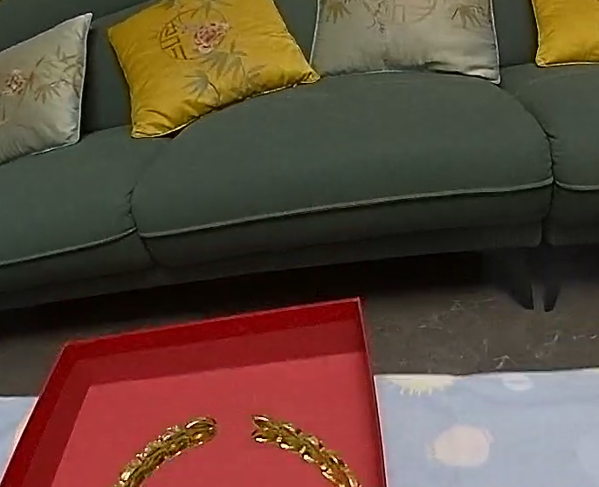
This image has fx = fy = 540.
the spot at (178, 417) vs the spot at (310, 102) closest: the spot at (178, 417)
closest between the spot at (87, 415) and the spot at (19, 366): the spot at (87, 415)
the spot at (102, 219) distance to camera: 0.910 metres
